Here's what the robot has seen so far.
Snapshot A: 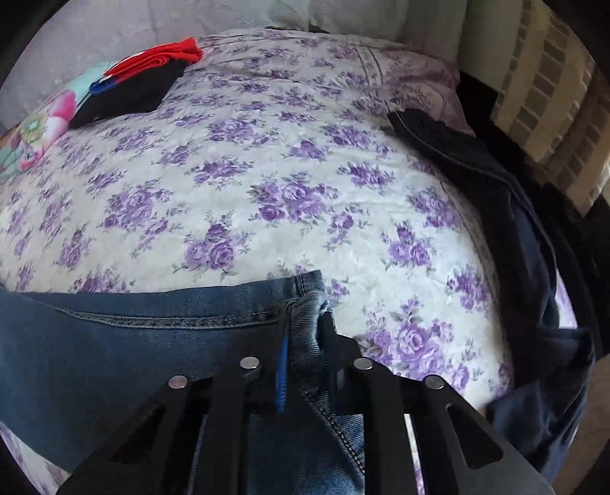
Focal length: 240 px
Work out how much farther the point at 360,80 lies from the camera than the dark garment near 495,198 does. Roughly 0.196 meters.
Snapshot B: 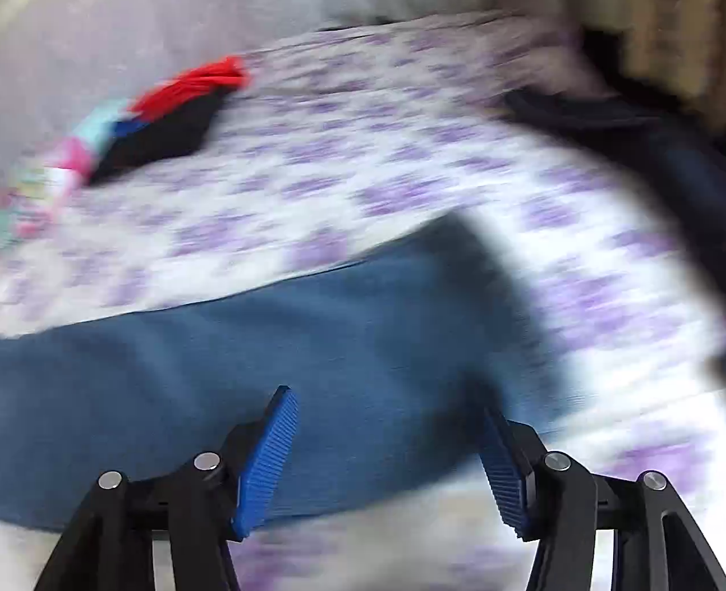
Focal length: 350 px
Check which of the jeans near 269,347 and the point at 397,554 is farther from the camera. The jeans near 269,347 are deeper.
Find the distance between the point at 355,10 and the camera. The depth is 0.566 meters.
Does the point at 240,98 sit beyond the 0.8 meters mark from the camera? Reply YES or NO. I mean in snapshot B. NO
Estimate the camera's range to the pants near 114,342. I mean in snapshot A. It's roughly 0.113 meters from the lens.
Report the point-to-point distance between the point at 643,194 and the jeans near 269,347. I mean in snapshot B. It's about 0.336 meters.
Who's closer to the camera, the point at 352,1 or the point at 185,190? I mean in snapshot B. That would be the point at 185,190.
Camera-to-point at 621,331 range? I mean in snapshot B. 0.143 meters or so.
